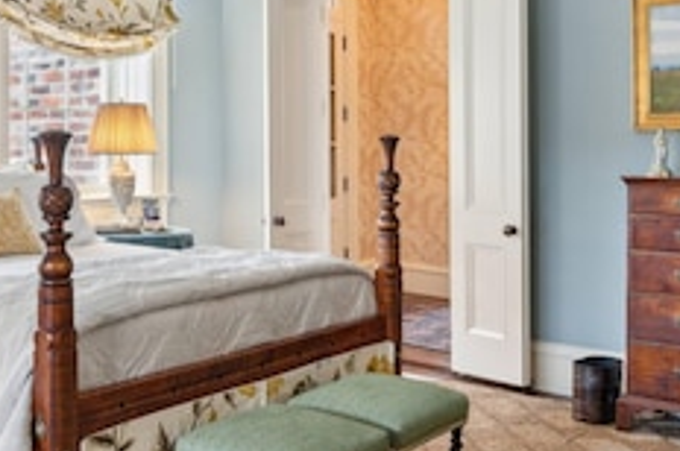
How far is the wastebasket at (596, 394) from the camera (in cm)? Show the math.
Endpoints: (597, 354), (597, 425)
Physical size ≈ 32.7 cm
Size in pixels = 425 − 354 = 71 px
Focal length ≈ 970 px
Distance from the camera = focal length × physical size ÷ size in pixels = 970 × 32.7 ÷ 71 = 446.7 cm
